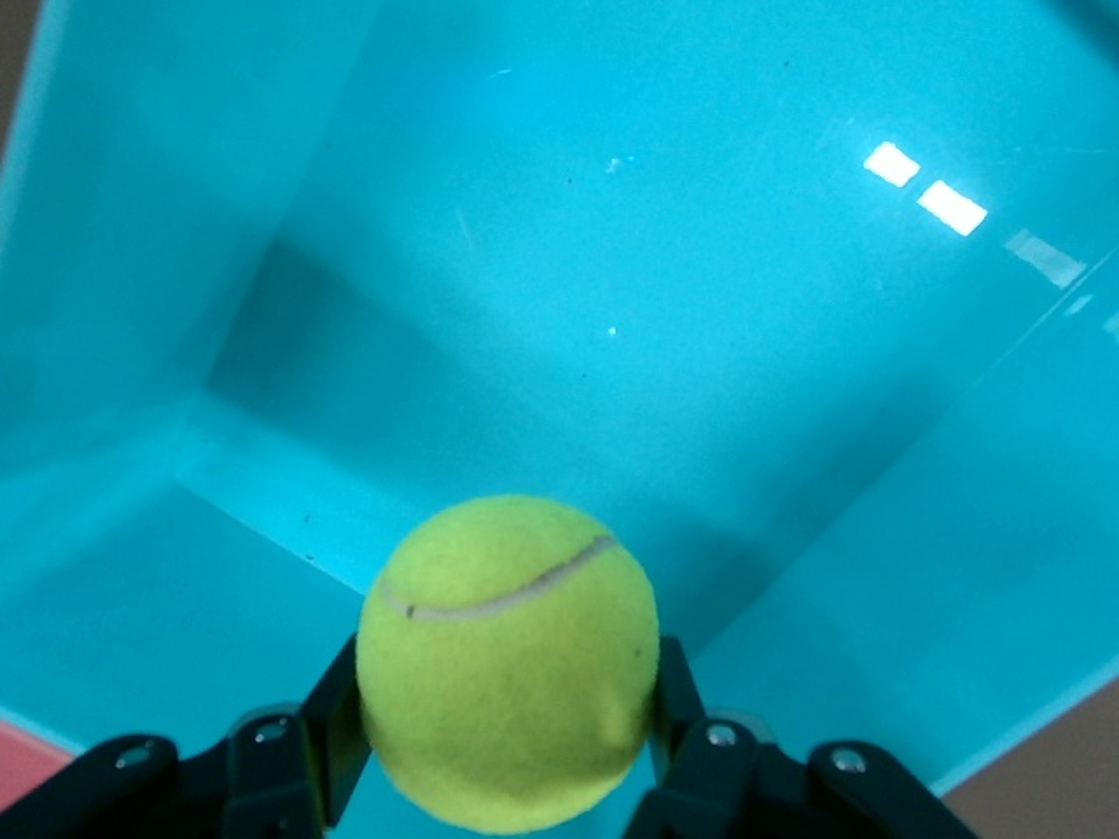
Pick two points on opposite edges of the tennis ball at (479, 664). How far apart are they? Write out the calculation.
Physical span ≈ 5.9 cm
Endpoints: (357, 664), (656, 664)
Span in pixels = 656 - 357 = 299 px
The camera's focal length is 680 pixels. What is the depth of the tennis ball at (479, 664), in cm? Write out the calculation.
Distance from the camera = focal length × physical span / span in pixels = 680 × 5.9 / 299 = 13.4 cm
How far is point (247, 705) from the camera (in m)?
0.22
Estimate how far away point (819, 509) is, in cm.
24.9
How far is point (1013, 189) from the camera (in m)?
0.20
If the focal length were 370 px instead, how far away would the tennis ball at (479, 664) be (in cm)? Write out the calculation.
Distance from the camera = focal length × physical span / span in pixels = 370 × 5.9 / 299 = 7.3 cm
